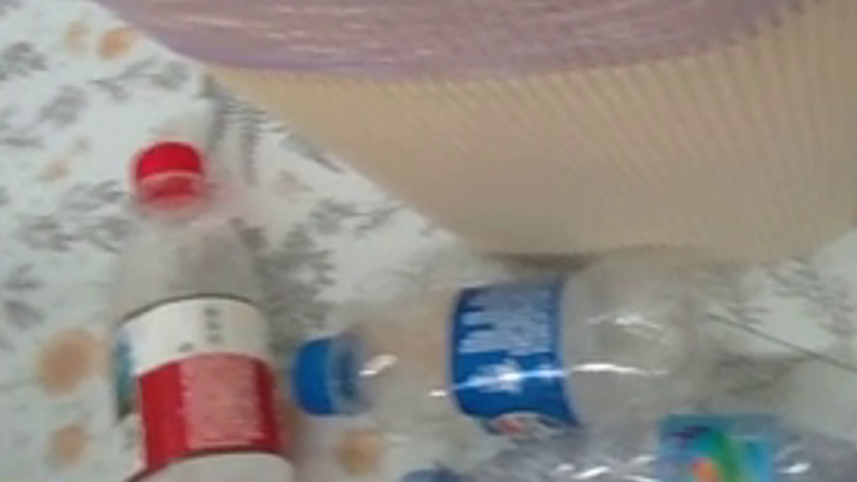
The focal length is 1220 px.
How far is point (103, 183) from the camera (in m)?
0.58
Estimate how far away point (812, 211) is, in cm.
41.9
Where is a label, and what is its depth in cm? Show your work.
Pixel: (508, 381)
Opposite edges: (503, 286), (516, 434)
Size in the image = sqrt((516 - 503)^2 + (434 - 286)^2) = 149 px
Real size: about 5.3 cm
Depth = focal length * real size / size in the image = 1220 * 5.3 / 149 = 43.4 cm
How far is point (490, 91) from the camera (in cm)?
29.8
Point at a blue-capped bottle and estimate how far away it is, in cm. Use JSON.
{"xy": [592, 350], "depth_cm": 41.8}
